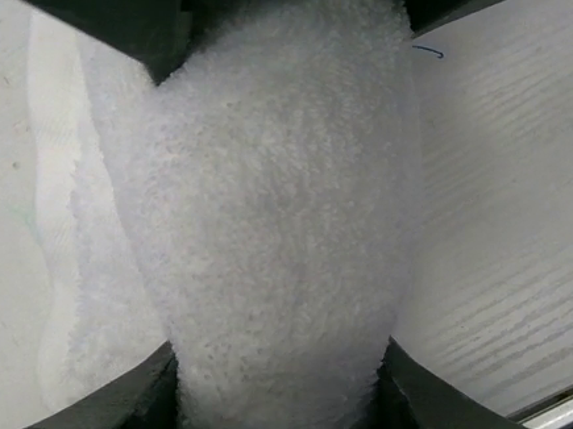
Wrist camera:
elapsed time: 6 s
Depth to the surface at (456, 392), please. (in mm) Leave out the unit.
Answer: 91
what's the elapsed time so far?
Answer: The elapsed time is 6 s.
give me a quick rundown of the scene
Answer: A fluffy white towel fills the middle of the view, running between dark gripper parts at the top and bottom. It lies over a pale surface with faint diagonal streaks on the right and a small blue mark near the top. A shiny metallic edge shows in the bottom right corner.
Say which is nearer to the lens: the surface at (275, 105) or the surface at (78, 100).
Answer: surface at (275, 105)
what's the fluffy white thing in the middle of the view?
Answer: It looks like a white terry towel.
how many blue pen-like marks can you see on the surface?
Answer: There is one small blue mark.
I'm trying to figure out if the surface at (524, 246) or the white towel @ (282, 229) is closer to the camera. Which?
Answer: white towel @ (282, 229)
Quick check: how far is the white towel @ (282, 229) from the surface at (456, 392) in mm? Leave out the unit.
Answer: 45
